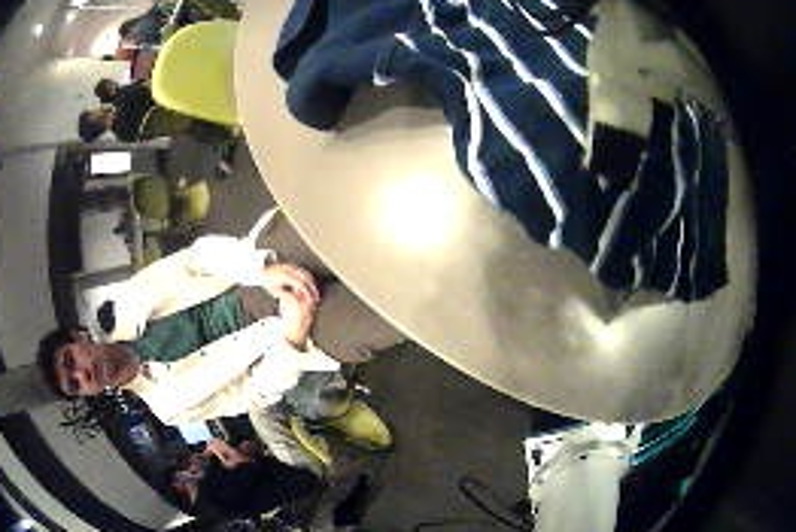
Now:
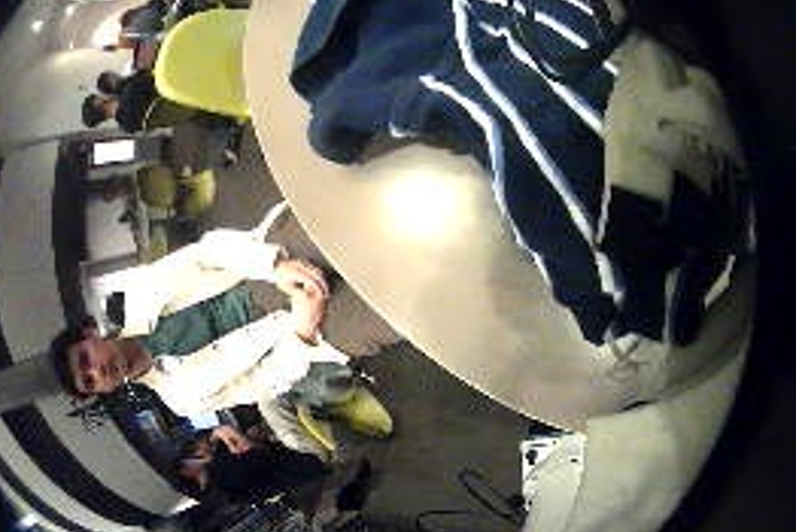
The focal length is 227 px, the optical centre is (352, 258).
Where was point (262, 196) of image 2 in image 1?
[254, 204]
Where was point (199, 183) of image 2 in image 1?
[193, 195]
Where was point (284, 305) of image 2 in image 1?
[273, 311]
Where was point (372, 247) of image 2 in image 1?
[350, 222]
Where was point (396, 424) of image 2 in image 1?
[394, 436]
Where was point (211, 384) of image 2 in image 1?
[199, 392]
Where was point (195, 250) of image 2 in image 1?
[185, 255]
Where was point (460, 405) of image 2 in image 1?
[458, 415]
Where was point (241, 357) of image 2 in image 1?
[230, 364]
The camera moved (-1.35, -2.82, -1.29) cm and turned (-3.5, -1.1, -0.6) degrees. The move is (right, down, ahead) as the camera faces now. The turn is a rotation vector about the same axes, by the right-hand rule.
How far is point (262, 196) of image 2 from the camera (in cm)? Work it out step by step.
Same point in image 1: (254, 204)
Lens distortion: small
With the camera's turn undone = (254, 204) rotated by (3.5, 1.1, 0.6) degrees = (258, 189)
Disparity in y = 189 − 196 = -7 px, too small to triangulate
Depth ≈ 162.3 cm
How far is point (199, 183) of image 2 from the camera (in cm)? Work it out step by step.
Same point in image 1: (193, 195)
Lens distortion: too large to triangulate
Depth ≈ 218.7 cm
